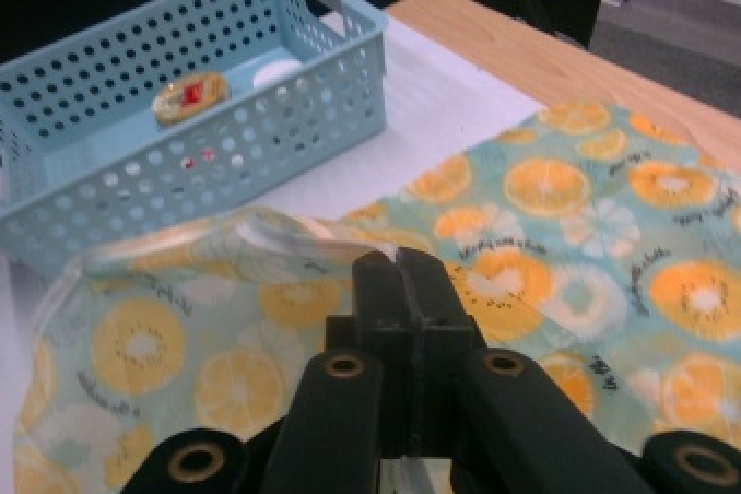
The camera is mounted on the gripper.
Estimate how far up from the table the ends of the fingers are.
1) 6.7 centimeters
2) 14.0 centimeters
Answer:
2)
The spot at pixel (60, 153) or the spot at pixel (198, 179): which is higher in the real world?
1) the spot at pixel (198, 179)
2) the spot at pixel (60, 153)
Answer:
1)
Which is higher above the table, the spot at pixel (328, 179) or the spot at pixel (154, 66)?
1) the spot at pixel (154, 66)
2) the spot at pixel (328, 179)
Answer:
1)
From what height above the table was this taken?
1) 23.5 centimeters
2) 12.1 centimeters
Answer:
1)
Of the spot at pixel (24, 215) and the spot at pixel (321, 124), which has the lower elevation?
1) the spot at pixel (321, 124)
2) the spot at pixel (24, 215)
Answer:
1)
